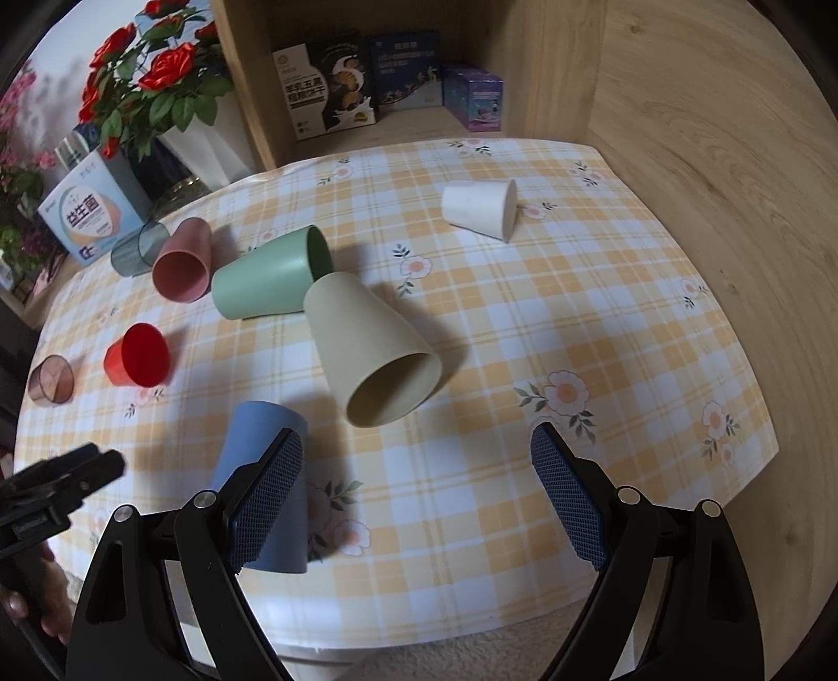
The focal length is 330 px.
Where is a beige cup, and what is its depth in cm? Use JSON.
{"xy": [353, 315], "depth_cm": 20.7}
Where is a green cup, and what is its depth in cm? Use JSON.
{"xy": [272, 279], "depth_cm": 24.1}
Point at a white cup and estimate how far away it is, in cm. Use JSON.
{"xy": [481, 206], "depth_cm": 28.4}
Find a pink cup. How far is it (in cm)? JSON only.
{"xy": [182, 270], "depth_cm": 31.6}
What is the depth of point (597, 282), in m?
0.29
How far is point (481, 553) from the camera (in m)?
0.18
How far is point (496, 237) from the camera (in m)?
0.31
